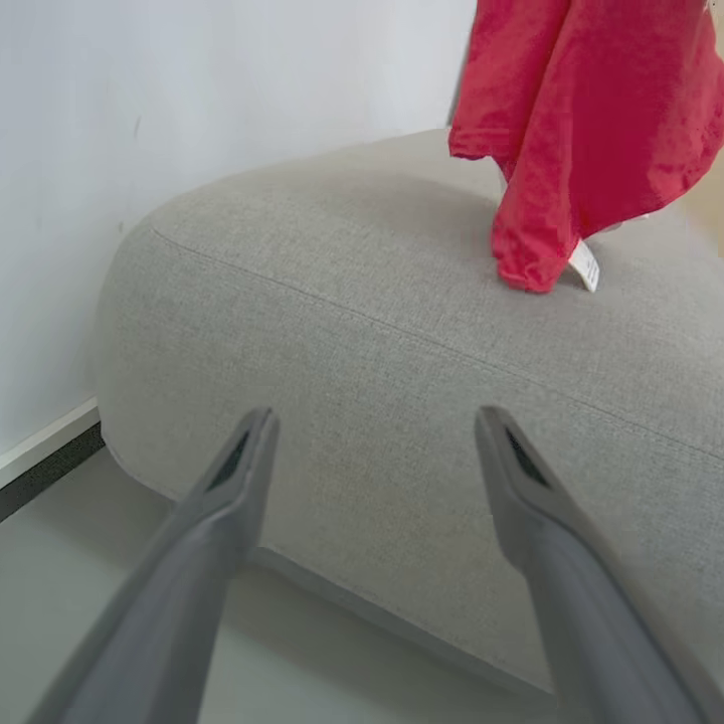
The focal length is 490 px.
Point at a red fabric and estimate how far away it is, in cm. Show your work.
Location: (593, 99)
Edges: (449, 146), (721, 146)
Apparent size = 721 - 449 = 272 px
Actual size ≈ 17.4 cm
Depth = focal length × actual size / apparent size = 490 × 17.4 / 272 = 31.3 cm
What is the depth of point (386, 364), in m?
0.312
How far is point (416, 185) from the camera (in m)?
0.445
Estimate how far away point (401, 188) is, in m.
0.435
